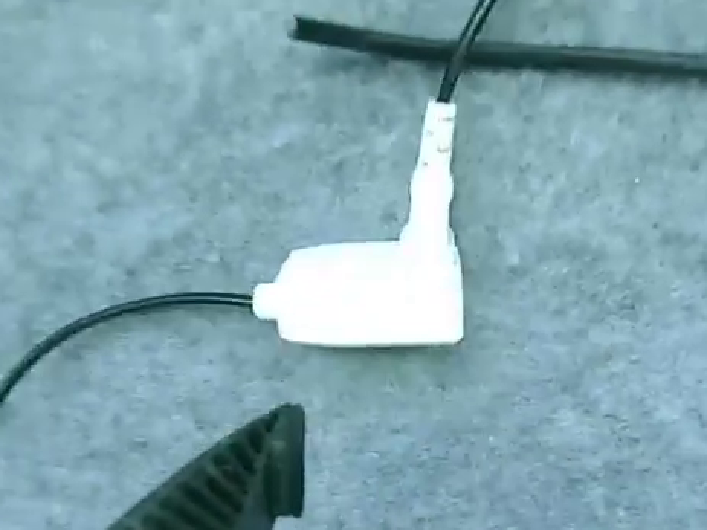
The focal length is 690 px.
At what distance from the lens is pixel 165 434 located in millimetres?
228

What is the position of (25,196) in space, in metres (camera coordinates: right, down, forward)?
(-0.093, -0.019, 0.199)

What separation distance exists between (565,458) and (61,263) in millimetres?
169

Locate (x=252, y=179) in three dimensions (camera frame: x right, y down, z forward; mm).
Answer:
(-28, -24, 193)

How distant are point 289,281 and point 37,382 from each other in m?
0.10

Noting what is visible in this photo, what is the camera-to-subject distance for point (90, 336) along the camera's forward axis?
0.21 m

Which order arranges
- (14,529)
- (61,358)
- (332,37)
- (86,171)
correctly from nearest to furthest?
(332,37) < (86,171) < (61,358) < (14,529)

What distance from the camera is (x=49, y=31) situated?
181 millimetres

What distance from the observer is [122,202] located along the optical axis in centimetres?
19.8

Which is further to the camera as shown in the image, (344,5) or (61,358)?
(61,358)

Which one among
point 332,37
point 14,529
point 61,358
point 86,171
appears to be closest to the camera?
point 332,37

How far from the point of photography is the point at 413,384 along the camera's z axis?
8.46 inches

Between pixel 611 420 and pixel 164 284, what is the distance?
0.477ft

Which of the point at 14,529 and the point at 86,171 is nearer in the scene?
the point at 86,171

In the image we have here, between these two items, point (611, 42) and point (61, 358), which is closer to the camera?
point (611, 42)

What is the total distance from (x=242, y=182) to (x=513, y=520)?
14.5cm

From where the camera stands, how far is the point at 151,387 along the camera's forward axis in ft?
0.72

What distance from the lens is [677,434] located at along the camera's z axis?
21.5 cm

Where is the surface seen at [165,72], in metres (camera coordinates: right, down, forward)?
(-0.049, -0.050, 0.183)

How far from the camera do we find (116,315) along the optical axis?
0.690 ft

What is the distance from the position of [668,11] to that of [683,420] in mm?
121

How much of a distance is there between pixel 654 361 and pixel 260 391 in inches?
4.81

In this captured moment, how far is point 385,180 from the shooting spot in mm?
192
